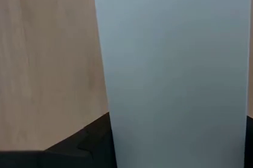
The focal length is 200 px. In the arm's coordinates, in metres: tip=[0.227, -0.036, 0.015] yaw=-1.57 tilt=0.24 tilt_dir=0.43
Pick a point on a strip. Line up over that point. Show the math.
Strip: at (170, 73)
Spot straight below the gripper: (173, 113)
Offset right in the image ~ -0.001 m
Offset up in the image ~ 0.026 m
Image right, in the arm's axes = (cos(yaw), sin(yaw)) = (cos(-1.57), sin(-1.57)) = (0.001, -1.000)
Image up, in the arm's axes = (-sin(yaw), cos(yaw)) = (1.000, 0.001)
Move = offset right * image right + offset up * image up = -0.001 * (0.001, -1.000) + 0.026 * (1.000, 0.001) = (0.026, 0.001) m
Goal = tip + move = (0.227, -0.036) + (0.026, 0.001) = (0.253, -0.035) m
Length of the move = sqrt(0.026**2 + 0.001**2) = 0.026 m
Lined up already (within 0.02 m)? 0.026 >= 0.02, so no
